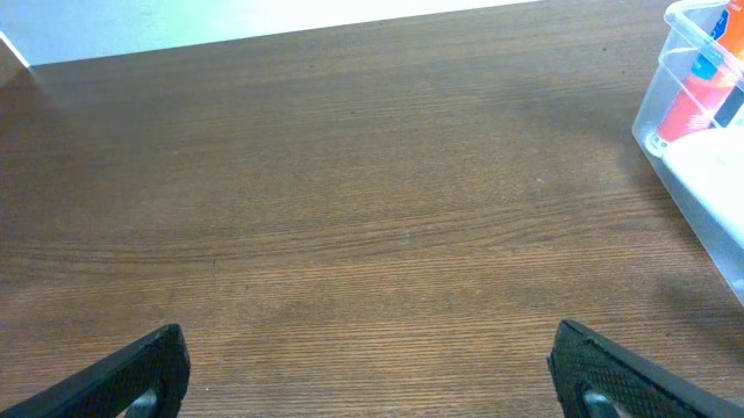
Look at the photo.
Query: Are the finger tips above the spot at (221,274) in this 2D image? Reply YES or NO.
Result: NO
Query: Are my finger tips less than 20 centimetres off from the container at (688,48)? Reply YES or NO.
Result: NO
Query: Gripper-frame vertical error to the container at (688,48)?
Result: 6.0 centimetres up
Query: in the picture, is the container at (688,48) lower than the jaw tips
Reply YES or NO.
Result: NO
